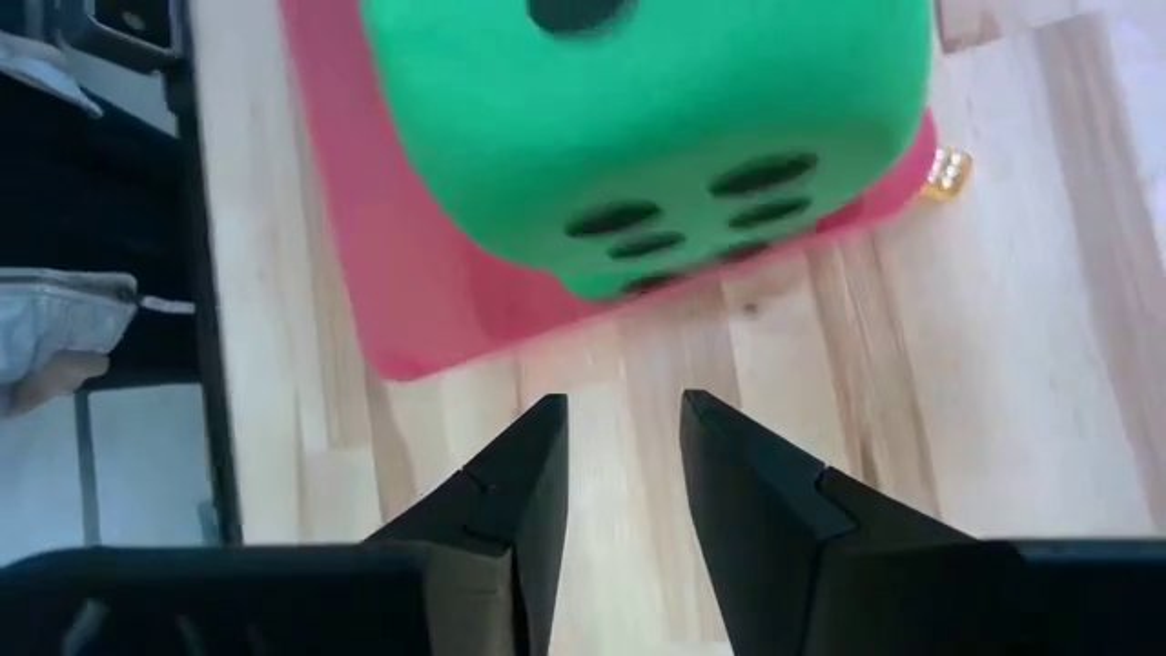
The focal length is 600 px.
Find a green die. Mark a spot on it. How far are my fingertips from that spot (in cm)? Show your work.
Where the fingertips would meet: pixel (636, 427), depth ≈ 10.9 cm
Green die: pixel (642, 135), depth ≈ 8.2 cm
Ahead = object depth - fingertip depth = 8.2 - 10.9 = -2.7 cm
Right of the fingertips ≈ -0.2 cm
Down from the fingertips ≈ -4.5 cm
Total distance = sqrt(ahead^2 + right^2 + down^2) = sqrt((-2.7)^2 + (-0.2)^2 + (-4.5)^2) = 5.3 cm
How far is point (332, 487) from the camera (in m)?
0.30
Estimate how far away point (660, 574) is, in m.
0.23
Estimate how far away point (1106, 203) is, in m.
0.18
